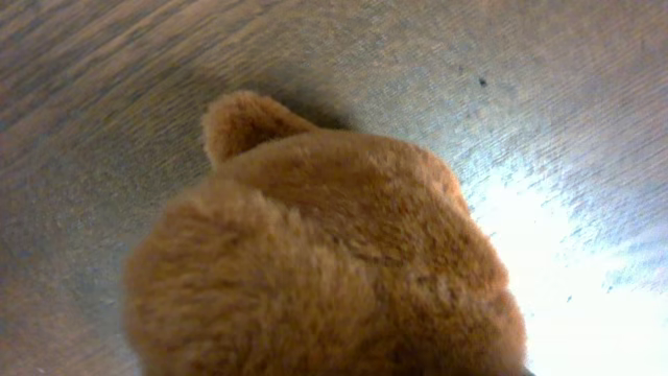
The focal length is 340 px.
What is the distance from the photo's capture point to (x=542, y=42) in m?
0.117

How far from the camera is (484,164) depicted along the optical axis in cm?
12.6

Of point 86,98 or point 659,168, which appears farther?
point 659,168

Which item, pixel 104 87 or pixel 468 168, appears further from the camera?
pixel 468 168

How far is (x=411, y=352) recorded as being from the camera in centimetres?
6.5

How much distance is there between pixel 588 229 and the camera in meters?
0.141

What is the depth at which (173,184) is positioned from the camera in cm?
11.1

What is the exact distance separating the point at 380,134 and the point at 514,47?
5.5 cm

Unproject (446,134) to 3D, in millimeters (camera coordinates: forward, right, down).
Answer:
(120, 41, -19)

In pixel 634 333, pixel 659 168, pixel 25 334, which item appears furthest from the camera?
pixel 634 333

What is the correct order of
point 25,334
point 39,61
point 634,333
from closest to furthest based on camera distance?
point 39,61
point 25,334
point 634,333

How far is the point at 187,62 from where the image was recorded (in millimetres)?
102

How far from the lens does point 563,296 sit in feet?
0.486

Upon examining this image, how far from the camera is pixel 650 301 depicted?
0.157m

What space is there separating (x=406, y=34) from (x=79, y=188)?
116 mm

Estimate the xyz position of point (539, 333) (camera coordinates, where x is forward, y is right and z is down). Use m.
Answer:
(0.152, 0.094, 0.066)

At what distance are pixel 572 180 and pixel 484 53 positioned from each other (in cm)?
6.4

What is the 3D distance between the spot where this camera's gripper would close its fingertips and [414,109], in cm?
7.1

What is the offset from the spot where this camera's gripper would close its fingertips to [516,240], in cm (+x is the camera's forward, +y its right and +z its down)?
(4.2, 7.5, -1.3)

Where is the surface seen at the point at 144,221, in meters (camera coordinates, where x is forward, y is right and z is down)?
(0.113, -0.063, 0.012)

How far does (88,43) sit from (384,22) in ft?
0.292

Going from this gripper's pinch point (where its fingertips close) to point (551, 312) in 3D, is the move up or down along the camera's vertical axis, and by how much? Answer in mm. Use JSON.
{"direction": "down", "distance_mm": 21}

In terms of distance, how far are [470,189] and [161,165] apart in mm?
109

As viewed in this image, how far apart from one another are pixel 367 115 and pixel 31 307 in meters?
0.132

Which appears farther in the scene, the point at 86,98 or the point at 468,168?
the point at 468,168

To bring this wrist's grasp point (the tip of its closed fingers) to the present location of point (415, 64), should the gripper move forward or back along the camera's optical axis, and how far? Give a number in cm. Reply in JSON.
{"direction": "forward", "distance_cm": 1.8}

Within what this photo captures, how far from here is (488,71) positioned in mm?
117
